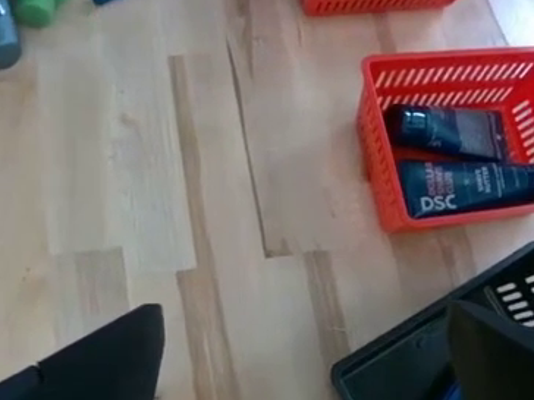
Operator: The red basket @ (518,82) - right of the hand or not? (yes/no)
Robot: Yes
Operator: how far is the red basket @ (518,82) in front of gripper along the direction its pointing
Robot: ~10.6 in
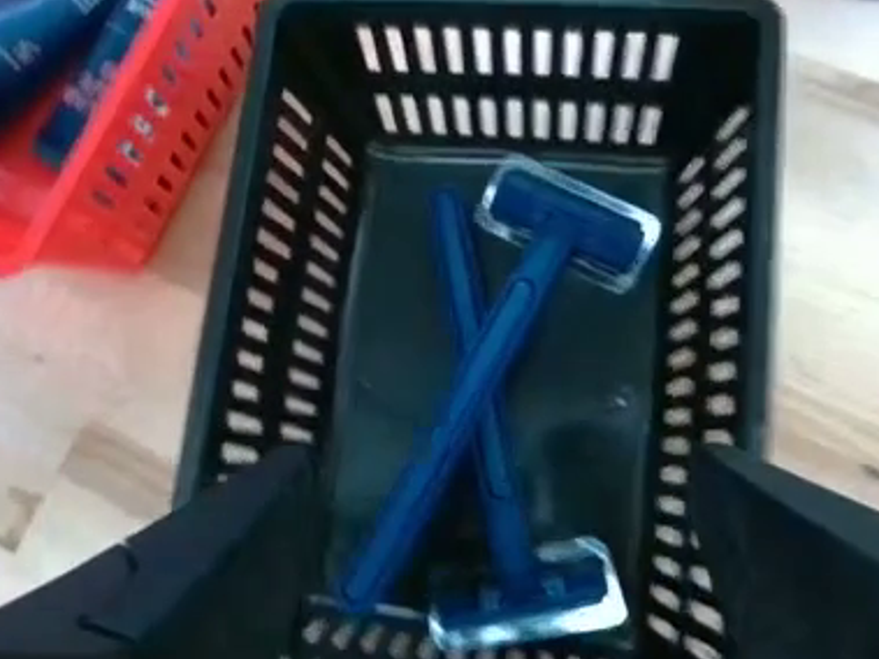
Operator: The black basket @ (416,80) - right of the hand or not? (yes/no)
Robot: No
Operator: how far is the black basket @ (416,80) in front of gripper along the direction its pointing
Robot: ~4.1 in
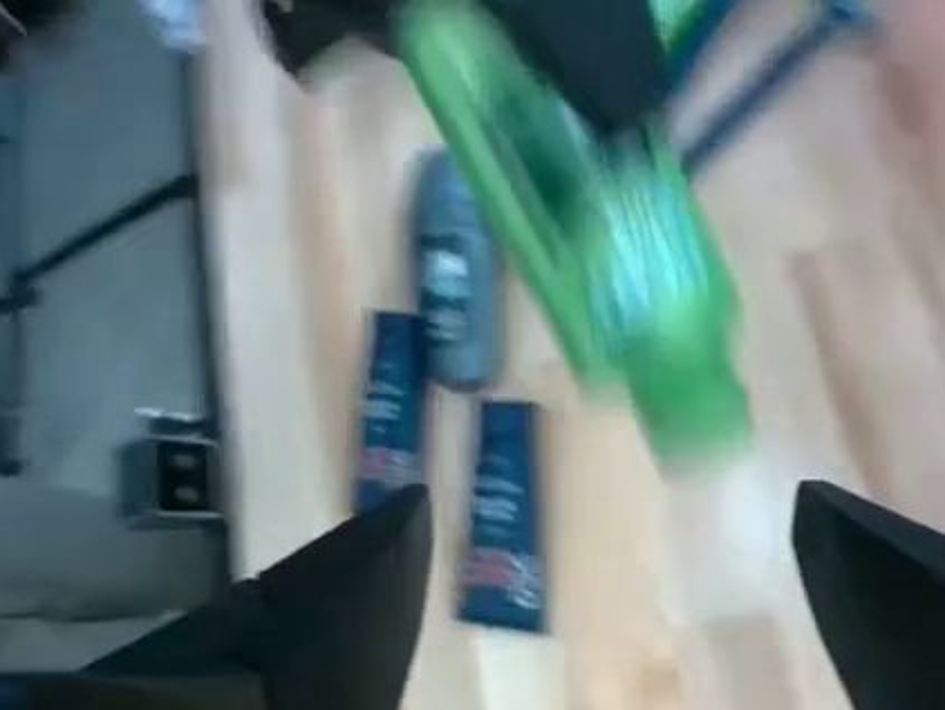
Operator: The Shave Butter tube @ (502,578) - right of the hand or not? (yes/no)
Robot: No
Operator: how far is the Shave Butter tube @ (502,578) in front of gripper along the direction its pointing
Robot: ~7.0 in
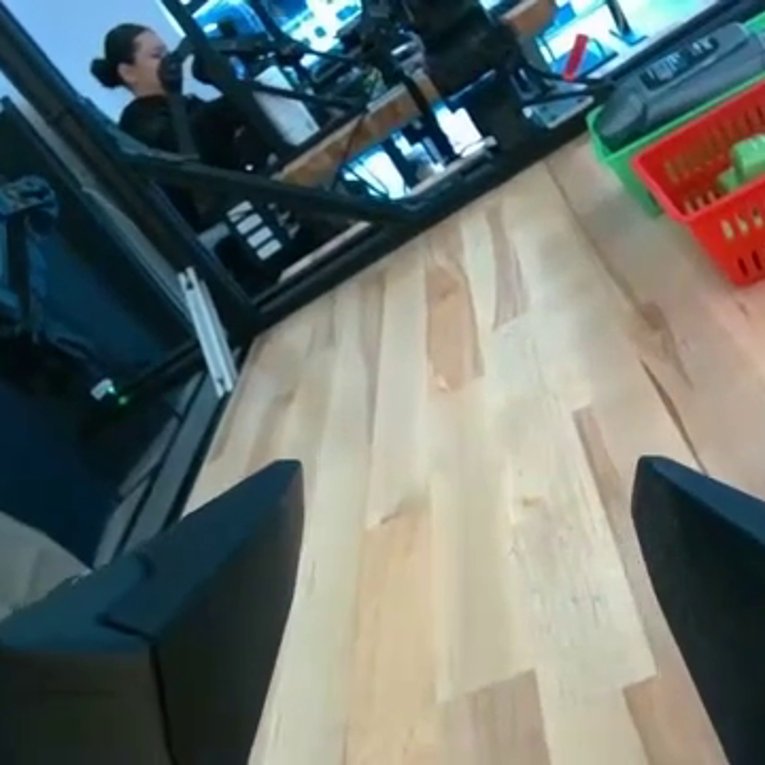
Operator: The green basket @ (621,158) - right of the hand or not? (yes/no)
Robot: Yes
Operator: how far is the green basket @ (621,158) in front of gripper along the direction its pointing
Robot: ~14.5 in
